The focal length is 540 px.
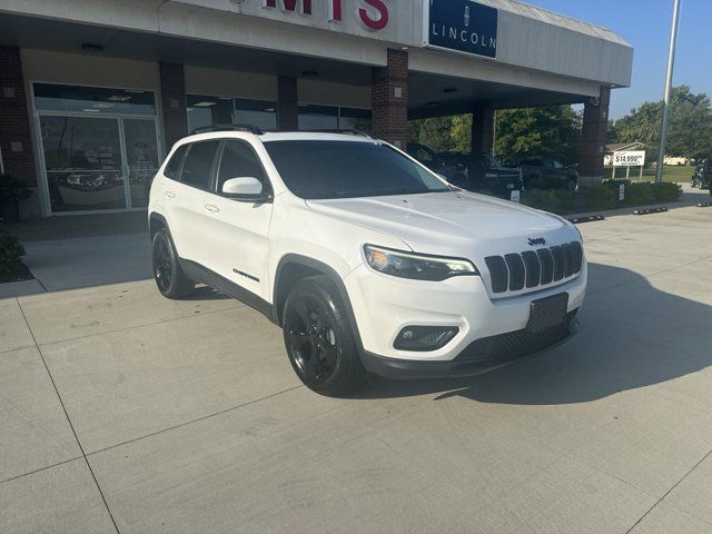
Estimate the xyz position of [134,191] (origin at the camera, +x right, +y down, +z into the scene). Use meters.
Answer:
(-6.21, -2.10, 15.16)

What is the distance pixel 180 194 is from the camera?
18.1ft

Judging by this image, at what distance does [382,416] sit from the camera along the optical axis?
3.48m

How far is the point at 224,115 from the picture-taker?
17266mm

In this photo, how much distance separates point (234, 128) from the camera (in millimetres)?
4973

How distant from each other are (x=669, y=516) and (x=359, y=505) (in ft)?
4.76

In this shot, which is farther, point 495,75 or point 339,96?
point 339,96

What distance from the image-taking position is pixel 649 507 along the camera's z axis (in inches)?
103

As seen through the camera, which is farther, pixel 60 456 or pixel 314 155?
pixel 314 155

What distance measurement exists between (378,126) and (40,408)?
1183cm

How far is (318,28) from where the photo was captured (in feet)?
38.3

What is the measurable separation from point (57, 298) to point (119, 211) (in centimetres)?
928

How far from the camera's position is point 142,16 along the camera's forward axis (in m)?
10.0

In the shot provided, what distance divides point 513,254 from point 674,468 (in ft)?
4.73

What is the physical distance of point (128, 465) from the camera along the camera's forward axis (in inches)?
117

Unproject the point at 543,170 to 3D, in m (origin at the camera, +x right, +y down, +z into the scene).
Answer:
(9.12, -4.68, 26.36)

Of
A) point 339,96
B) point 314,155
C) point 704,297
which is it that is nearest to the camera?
point 314,155

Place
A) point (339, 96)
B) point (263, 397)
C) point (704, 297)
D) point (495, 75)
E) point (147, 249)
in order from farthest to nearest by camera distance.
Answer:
point (339, 96), point (495, 75), point (147, 249), point (704, 297), point (263, 397)

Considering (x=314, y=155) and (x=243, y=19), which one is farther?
(x=243, y=19)

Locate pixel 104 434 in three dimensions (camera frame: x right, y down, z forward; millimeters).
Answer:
(-1526, 1014, 3281)

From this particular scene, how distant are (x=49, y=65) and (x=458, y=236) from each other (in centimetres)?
1396

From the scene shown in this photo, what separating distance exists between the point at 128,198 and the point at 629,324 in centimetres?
1346

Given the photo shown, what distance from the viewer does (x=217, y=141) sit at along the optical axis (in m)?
5.14
